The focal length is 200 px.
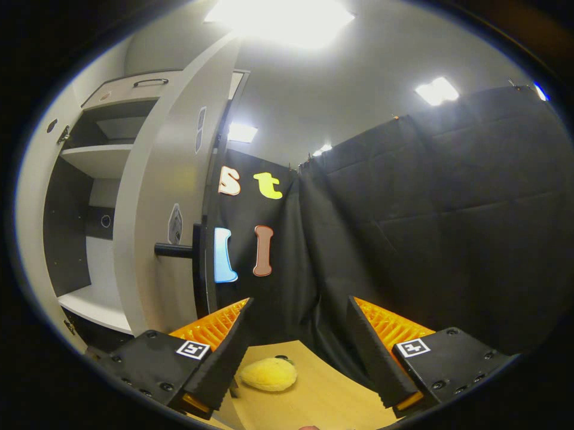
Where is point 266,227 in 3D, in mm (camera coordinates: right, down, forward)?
(-111, 76, 1049)

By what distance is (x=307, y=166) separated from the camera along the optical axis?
4.371 ft

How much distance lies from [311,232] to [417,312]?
774 millimetres

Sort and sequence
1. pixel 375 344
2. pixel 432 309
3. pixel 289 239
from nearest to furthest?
pixel 375 344 → pixel 432 309 → pixel 289 239

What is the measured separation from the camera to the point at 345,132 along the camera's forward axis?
5.260 feet

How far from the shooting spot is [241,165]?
1079mm

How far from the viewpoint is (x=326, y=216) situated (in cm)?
108.5

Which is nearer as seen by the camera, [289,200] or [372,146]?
[372,146]

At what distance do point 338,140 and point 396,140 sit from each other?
3.109ft

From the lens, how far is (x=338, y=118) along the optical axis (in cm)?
160.1

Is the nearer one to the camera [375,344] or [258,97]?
[375,344]

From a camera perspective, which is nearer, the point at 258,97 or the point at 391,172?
the point at 391,172

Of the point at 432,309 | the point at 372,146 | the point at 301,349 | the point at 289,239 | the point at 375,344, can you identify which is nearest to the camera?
the point at 375,344

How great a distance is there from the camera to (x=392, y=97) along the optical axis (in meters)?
1.263

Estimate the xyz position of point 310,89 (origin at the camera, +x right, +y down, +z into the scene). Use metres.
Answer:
(0.183, -1.283, 1.370)

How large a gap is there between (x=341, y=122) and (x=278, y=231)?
1370 millimetres

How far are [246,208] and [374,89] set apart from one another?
1.763 meters

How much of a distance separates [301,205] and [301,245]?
30.6cm

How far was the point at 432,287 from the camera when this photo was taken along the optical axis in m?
0.559

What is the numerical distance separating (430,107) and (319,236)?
3.369ft

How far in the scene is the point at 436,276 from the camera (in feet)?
1.836

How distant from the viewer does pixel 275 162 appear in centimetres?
140.4

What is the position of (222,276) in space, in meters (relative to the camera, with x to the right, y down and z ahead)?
(-0.268, 0.281, 0.715)
